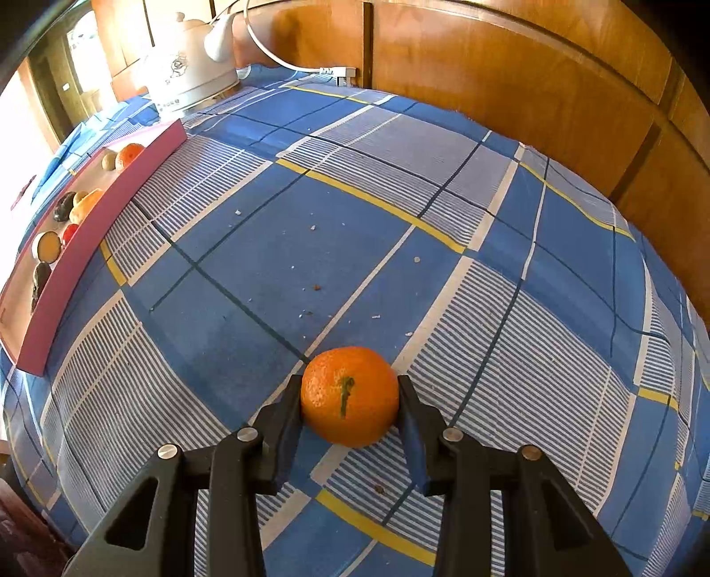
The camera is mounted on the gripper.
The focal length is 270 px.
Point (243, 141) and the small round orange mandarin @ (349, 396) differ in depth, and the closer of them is the small round orange mandarin @ (349, 396).
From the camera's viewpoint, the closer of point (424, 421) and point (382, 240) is point (424, 421).
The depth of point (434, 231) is 165 millimetres.
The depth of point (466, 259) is 155 millimetres.
